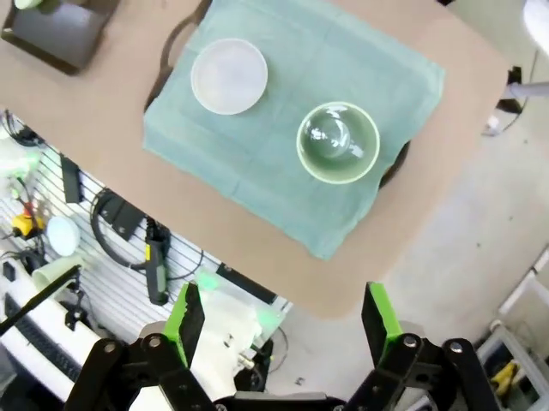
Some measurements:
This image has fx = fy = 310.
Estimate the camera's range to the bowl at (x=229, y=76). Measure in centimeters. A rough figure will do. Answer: Estimated at 44 cm.
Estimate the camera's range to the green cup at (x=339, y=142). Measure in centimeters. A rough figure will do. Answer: Estimated at 47 cm.
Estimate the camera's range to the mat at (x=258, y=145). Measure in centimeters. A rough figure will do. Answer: Estimated at 48 cm.
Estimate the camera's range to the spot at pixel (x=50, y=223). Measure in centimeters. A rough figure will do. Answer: Estimated at 70 cm.
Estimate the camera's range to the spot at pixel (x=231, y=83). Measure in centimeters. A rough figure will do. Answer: Estimated at 44 cm.
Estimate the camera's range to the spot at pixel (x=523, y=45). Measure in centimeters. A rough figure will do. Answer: Estimated at 111 cm.
